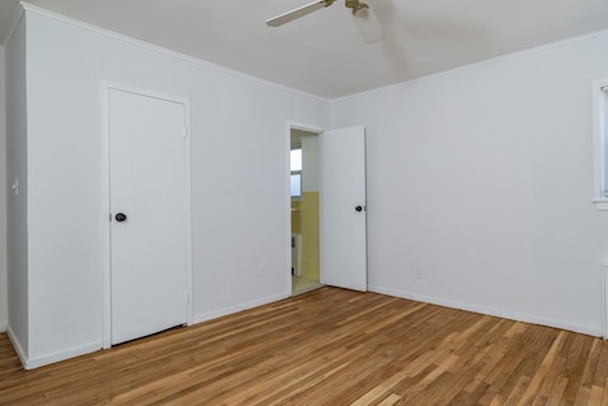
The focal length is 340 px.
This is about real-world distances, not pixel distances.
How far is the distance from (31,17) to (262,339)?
2.91 metres

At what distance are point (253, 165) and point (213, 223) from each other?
79 cm

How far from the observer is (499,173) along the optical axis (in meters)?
3.23

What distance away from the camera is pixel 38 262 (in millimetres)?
2579

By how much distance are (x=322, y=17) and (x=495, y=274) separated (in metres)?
2.80

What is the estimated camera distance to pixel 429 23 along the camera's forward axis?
2618 millimetres

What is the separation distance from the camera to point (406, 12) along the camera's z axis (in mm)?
2453

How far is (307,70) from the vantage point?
364cm

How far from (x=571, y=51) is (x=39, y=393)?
4679mm

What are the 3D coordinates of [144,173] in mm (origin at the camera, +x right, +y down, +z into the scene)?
(-1345, -253, 3054)

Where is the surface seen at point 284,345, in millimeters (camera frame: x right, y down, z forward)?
(-142, 1145, 2763)

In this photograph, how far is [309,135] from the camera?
5.10 metres

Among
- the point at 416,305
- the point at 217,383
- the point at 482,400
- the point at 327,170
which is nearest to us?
the point at 482,400

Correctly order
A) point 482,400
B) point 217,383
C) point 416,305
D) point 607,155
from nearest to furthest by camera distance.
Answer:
point 482,400 < point 217,383 < point 607,155 < point 416,305

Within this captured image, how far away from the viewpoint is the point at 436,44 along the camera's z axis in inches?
117

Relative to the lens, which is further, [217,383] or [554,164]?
[554,164]

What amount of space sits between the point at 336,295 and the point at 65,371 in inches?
105

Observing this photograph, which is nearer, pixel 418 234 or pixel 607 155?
pixel 607 155

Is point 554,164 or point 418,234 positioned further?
point 418,234

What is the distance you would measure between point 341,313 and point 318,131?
2.37 metres

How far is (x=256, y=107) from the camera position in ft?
12.7

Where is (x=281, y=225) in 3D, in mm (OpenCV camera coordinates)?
(-239, 263, 4097)

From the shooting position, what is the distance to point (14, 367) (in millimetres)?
2575
